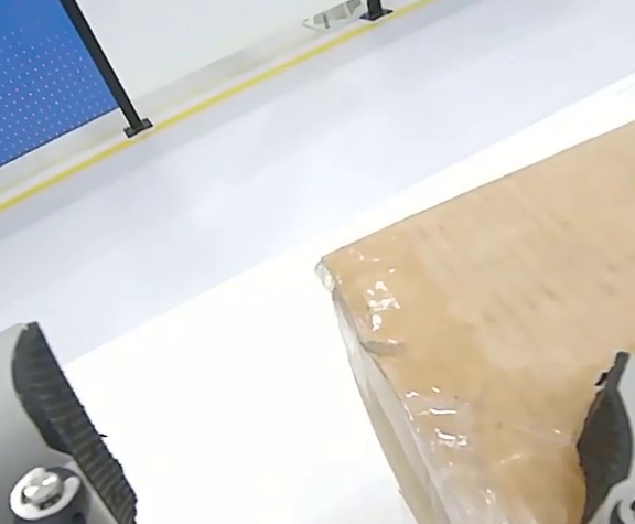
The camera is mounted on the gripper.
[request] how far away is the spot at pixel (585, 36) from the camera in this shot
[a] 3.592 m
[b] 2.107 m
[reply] [b] 2.107 m
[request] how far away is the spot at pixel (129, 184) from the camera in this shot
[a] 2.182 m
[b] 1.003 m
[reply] [a] 2.182 m
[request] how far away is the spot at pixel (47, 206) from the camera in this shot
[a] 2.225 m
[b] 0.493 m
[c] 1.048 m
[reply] [a] 2.225 m
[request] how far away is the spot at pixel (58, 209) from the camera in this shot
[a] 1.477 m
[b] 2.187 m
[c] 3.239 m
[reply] [b] 2.187 m
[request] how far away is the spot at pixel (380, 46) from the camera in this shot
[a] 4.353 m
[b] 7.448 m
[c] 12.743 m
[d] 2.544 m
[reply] [d] 2.544 m
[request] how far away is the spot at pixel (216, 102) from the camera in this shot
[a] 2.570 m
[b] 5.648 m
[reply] [a] 2.570 m
